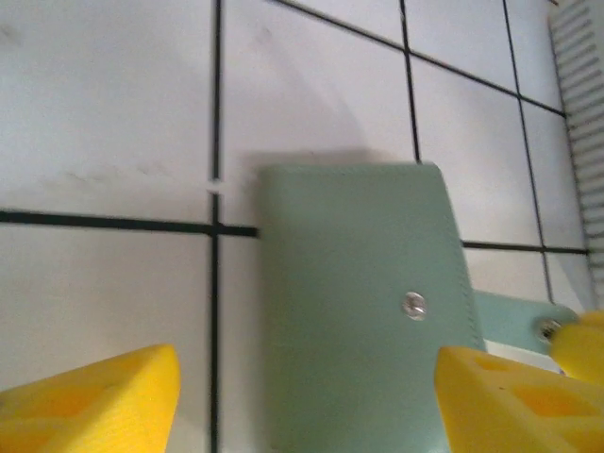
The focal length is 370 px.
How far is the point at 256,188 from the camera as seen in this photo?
0.442 ft

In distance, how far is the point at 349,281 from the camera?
126 mm

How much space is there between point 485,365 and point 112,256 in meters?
0.101

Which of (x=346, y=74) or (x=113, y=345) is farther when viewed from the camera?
(x=346, y=74)

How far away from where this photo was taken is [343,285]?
0.125 metres

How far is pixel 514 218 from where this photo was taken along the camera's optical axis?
0.697 ft

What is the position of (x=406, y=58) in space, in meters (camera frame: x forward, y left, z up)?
(0.190, -0.054, 0.087)

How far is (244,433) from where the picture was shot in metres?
0.118

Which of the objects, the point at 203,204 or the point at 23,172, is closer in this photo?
the point at 23,172

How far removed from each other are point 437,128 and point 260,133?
0.333 ft

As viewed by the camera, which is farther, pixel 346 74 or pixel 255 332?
pixel 346 74

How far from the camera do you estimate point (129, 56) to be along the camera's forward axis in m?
0.121

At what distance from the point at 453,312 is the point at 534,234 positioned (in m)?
0.123

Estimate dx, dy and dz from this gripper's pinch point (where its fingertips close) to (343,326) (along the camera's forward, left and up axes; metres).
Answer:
(0.028, -0.013, 0.002)

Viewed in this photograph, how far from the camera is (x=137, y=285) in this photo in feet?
0.361

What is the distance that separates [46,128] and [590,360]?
7.59 inches

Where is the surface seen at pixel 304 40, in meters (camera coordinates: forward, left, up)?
(0.158, -0.002, 0.081)

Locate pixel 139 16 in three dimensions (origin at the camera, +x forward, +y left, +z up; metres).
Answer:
(0.125, 0.054, 0.072)

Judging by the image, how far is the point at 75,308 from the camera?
0.101 meters

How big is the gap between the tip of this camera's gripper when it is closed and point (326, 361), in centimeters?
2.7

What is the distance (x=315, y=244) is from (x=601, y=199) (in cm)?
22.3

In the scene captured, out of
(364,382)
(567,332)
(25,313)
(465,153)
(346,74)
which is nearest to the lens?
(25,313)

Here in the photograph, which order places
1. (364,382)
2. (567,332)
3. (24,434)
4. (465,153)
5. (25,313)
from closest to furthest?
1. (24,434)
2. (25,313)
3. (364,382)
4. (567,332)
5. (465,153)

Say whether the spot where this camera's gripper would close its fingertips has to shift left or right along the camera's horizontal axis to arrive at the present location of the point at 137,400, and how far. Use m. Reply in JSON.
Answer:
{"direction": "left", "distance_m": 0.033}

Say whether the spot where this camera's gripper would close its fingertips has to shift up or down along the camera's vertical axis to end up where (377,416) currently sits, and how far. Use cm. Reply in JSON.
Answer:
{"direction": "down", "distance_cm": 2.6}

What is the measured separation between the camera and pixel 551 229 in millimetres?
230

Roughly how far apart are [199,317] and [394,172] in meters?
0.088
